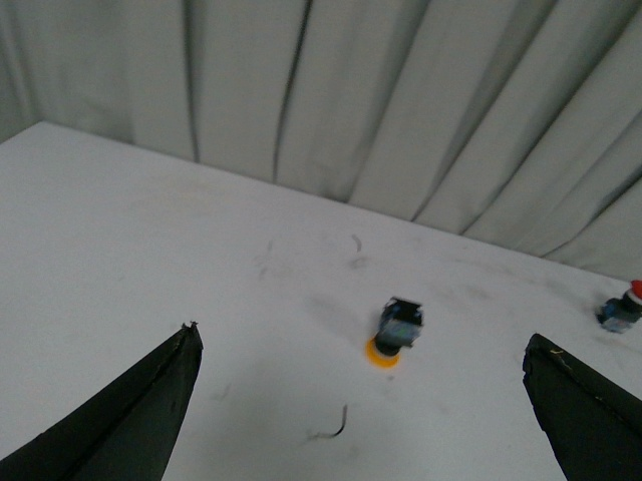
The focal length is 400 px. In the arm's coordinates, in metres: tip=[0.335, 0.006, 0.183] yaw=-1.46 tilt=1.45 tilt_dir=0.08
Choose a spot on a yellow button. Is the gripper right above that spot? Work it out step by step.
Yellow button: at (395, 333)
Where the gripper would land: below the image
Offset right in the image: about 0.116 m
Offset up in the image: about 0.190 m
Image right, in the arm's axes = (cos(yaw), sin(yaw)) = (cos(-1.46), sin(-1.46)) = (0.111, -0.994)
Image up, in the arm's axes = (-sin(yaw), cos(yaw)) = (0.994, 0.111)
Move = offset right * image right + offset up * image up = 0.116 * (0.111, -0.994) + 0.190 * (0.994, 0.111) = (0.202, -0.094) m
Goal = tip + move = (0.335, 0.006) + (0.202, -0.094) = (0.537, -0.088) m
Length of the move = sqrt(0.202^2 + (-0.094)^2) = 0.223 m
Lined up (within 0.02 m)? 0.223 >= 0.02, so no
